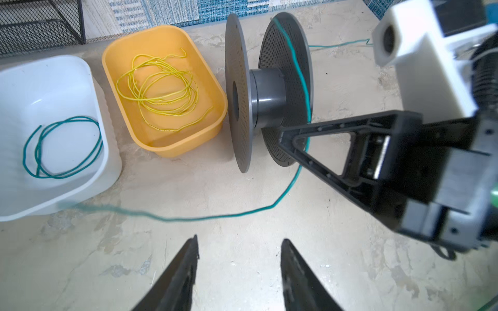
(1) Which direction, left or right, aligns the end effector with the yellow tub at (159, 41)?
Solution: Left.
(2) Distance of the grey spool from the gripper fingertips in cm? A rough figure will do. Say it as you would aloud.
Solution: Seventeen centimetres.
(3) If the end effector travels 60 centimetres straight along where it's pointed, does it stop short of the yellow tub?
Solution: No.
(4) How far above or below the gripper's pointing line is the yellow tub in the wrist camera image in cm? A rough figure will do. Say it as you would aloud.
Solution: Up by twelve centimetres.
